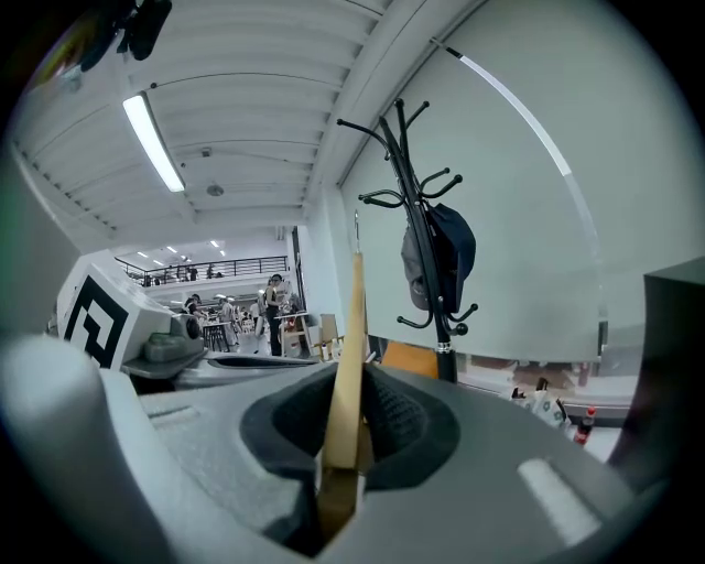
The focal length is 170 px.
What depth would a depth sensor at the camera report for pixel x=294, y=236? Use centimetres. Answer: 356 cm or so.
Compute the norm of the vector from the stand seen at x=424, y=243 to pixel x=461, y=149. Use centimetres. Answer: Estimated: 71 cm.
Judge whether the stand seen at x=424, y=243 lies more than 49 cm away from the camera. Answer: no
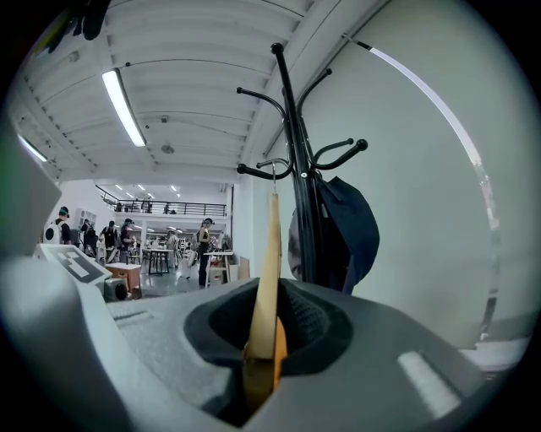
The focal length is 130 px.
What depth would a depth sensor at the camera report for pixel x=303, y=219? Use centimetres. Answer: 23 cm or so.
Compute the norm of the vector from pixel x=277, y=137 to the tall black metal coat stand seen at x=296, y=152. Use centimetres. Answer: Estimated: 160 cm.
Judge whether pixel x=166, y=231 lies more than 200 cm away from the camera. Answer: yes
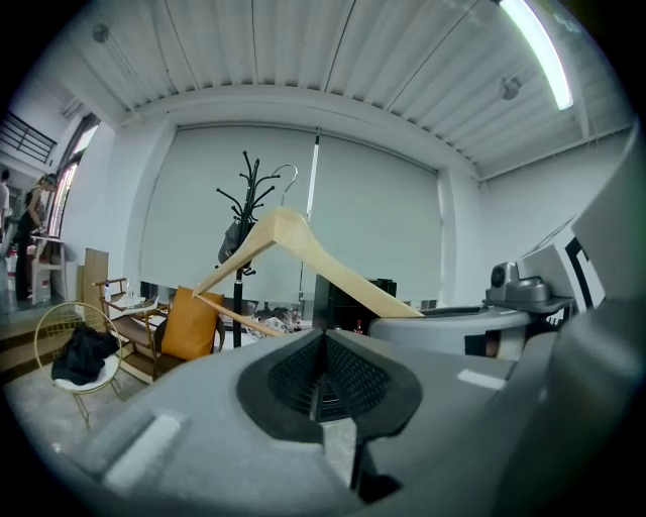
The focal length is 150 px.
What depth would a depth sensor at the camera report for pixel x=441, y=217? Use centimetres. Answer: 179 cm or so.
Compute the norm of the vector from the coat stand seen at x=242, y=211 to pixel x=271, y=226. Use centimetres. Answer: Estimated: 80 cm.
Judge whether pixel x=463, y=214 lies more than 70 cm away from the camera. Answer: yes
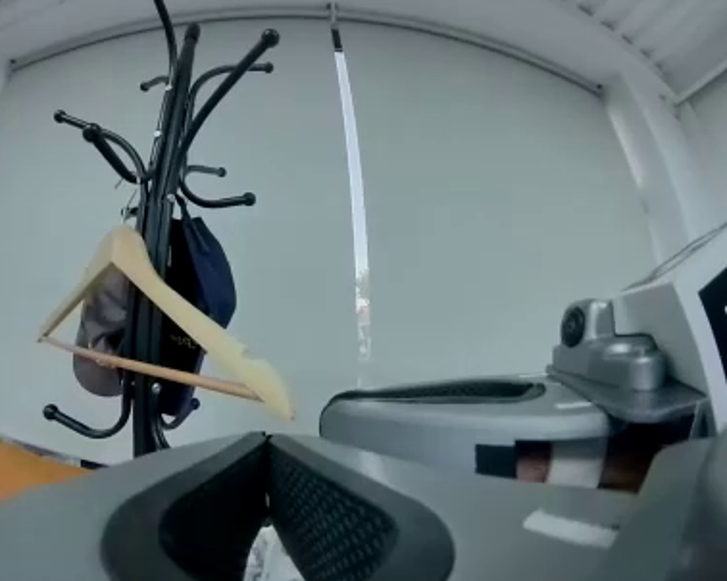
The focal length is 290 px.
What depth would a depth sensor at the camera report for pixel x=108, y=249? Use centimetres. Answer: 23 cm or so.
Compute the norm of the vector from pixel x=314, y=362 to the stand seen at x=168, y=133. Use centimetres. Answer: Estimated: 65 cm.
Judge whether the stand seen at x=168, y=133 lies more than 20 cm away from the camera. Answer: yes
